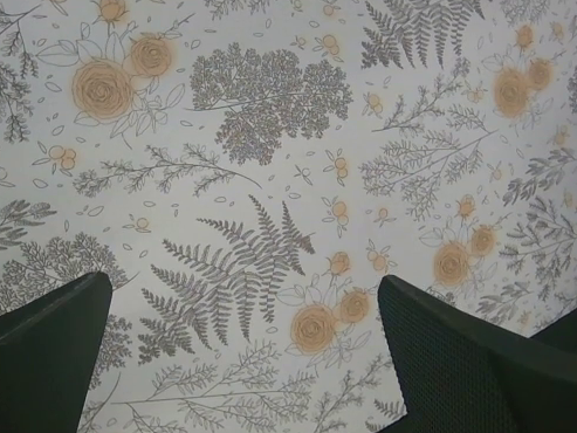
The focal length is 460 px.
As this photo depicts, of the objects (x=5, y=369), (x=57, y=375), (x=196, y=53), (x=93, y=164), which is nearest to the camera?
(x=5, y=369)

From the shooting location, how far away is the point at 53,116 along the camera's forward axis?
284 mm

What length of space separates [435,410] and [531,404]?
37mm

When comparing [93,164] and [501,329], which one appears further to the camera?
[93,164]

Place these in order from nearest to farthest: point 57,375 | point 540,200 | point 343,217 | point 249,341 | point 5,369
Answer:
point 5,369 → point 57,375 → point 249,341 → point 343,217 → point 540,200

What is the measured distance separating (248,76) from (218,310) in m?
0.174

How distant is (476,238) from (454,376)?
36.9 cm

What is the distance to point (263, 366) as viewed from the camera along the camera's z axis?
35.3 cm

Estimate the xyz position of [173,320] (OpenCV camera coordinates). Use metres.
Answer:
(-0.082, 0.074, 0.322)

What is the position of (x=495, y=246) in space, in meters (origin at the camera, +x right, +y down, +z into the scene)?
(0.194, 0.028, 0.450)

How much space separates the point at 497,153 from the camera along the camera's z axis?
447 mm

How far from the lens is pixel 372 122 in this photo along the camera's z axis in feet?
1.269

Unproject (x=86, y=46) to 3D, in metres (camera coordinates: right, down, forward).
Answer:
(-0.133, -0.112, 0.291)

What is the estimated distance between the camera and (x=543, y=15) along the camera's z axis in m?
0.465

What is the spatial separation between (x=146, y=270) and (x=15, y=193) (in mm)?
98

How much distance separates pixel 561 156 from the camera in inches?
19.01

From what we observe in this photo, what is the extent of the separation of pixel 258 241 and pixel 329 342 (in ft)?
0.345

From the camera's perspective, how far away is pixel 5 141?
0.272m

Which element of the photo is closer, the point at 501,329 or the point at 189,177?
the point at 501,329

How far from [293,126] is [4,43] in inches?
8.00

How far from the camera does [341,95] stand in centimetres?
37.3

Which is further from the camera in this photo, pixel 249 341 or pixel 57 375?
pixel 249 341

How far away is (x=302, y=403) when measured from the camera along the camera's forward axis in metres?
0.368
